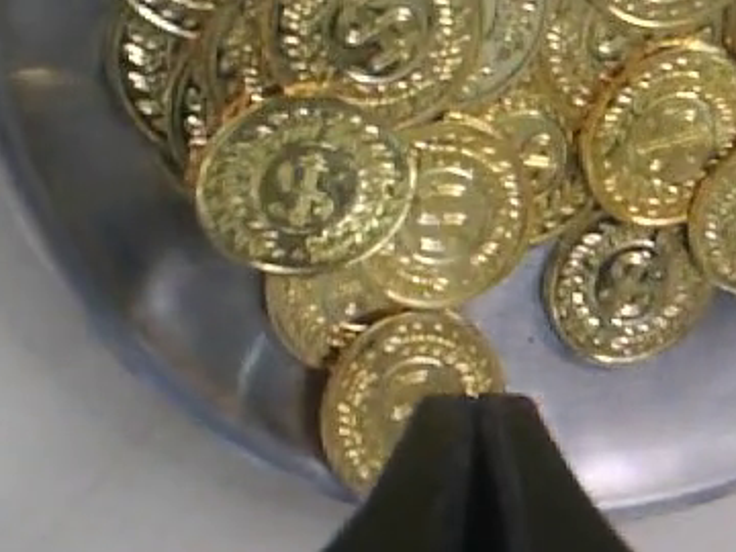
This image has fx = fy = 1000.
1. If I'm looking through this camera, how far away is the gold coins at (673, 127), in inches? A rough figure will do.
approx. 7 inches
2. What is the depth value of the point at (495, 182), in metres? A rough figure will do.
approx. 0.17 metres
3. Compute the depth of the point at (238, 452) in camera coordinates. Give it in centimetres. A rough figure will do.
approx. 17 centimetres
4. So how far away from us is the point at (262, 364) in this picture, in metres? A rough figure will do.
approx. 0.18 metres
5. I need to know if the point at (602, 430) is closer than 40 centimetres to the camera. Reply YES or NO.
YES
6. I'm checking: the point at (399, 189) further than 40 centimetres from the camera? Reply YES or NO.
NO
